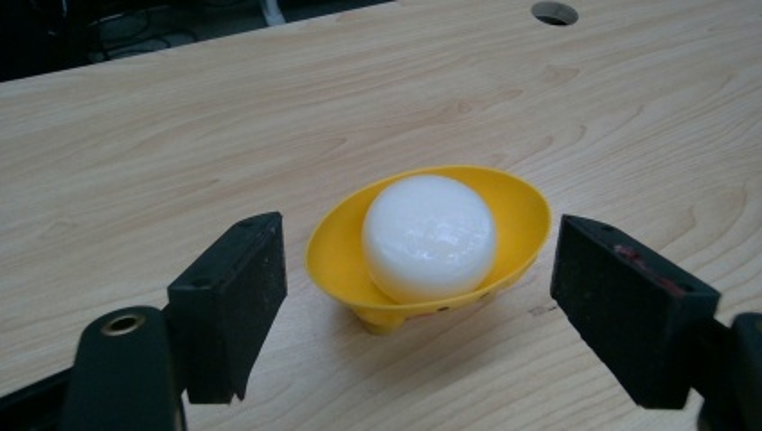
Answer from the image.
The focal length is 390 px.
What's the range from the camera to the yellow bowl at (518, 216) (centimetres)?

21.4

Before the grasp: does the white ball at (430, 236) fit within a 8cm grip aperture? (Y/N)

Y

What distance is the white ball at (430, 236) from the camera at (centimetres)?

18.0

